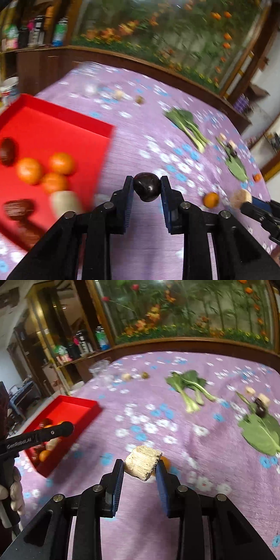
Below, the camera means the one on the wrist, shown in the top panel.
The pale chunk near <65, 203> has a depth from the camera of 0.118 meters.
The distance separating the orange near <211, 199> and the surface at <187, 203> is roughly 0.181 meters.
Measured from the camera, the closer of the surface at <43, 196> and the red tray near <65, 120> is the surface at <43, 196>.
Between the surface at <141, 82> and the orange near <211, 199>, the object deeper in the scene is the surface at <141, 82>.
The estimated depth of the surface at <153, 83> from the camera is 0.579 meters.
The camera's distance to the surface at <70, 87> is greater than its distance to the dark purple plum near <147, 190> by 0.235 meters.
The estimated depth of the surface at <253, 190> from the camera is 0.302 meters.
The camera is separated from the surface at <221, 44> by 0.947 meters.
